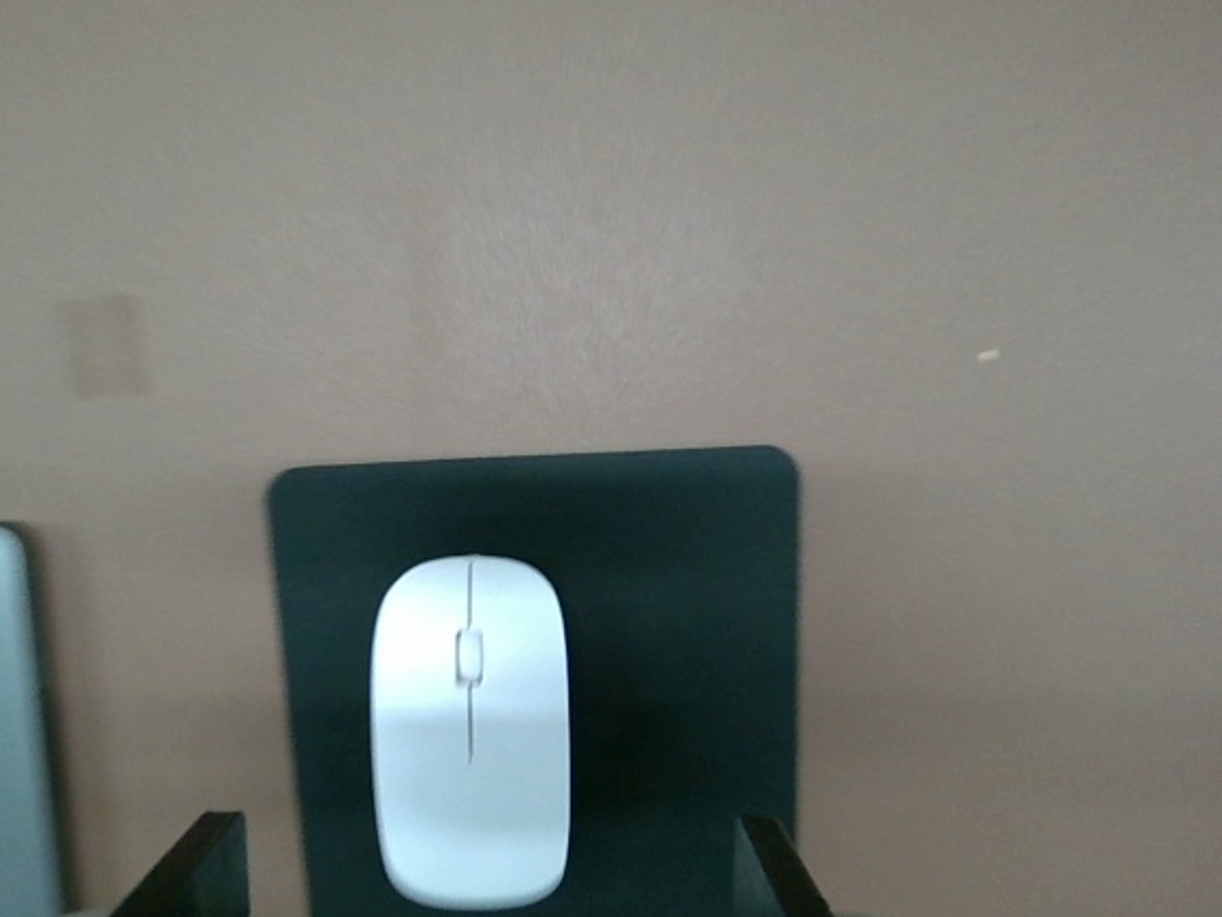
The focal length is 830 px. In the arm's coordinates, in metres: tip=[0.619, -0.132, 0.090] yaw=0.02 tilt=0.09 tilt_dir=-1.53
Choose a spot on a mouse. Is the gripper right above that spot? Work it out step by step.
Mouse: pixel (468, 635)
Spot straight below the gripper: (509, 685)
Error right in the picture ≈ -0.012 m
Error up in the picture ≈ 0.015 m
Picture right, in the arm's axes = (cos(yaw), sin(yaw)) = (cos(0.02), sin(0.02)) = (1.000, 0.020)
Picture up, in the arm's axes = (-sin(yaw), cos(yaw)) = (-0.020, 1.000)
Move = error right * picture right + error up * picture up = -0.012 * (1.000, 0.020) + 0.015 * (-0.020, 1.000) = (-0.012, 0.015) m
Goal = tip + move = (0.619, -0.132) + (-0.012, 0.015) = (0.607, -0.117) m
Distance to move = sqrt((-0.012)^2 + 0.015^2) = 0.019 m
Lined up (within 0.02 m)? 0.019 < 0.02, so yes
